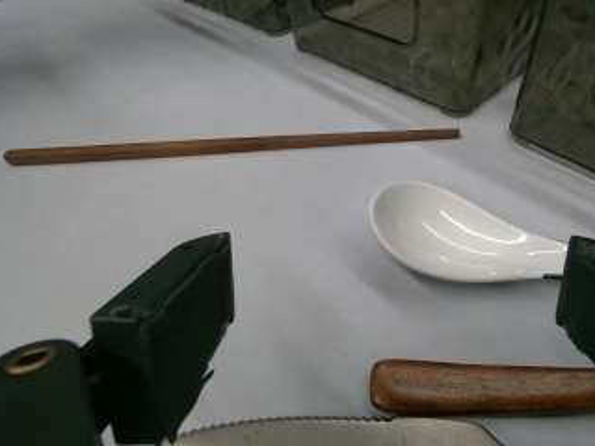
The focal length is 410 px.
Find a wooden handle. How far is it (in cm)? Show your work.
Pixel: (419, 387)
Edges: (494, 367), (494, 411)
Size in the image = 411 - 367 = 44 px
True size: about 1.3 cm
Distance from the camera = focal length * true size / size in the image = 410 * 1.3 / 44 = 12.1 cm
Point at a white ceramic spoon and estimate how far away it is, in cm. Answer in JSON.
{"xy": [452, 242], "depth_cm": 15.8}
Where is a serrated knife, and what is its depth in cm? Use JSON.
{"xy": [359, 426], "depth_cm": 12.1}
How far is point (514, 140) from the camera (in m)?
0.208
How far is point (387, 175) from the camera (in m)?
0.197
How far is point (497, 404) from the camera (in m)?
0.120
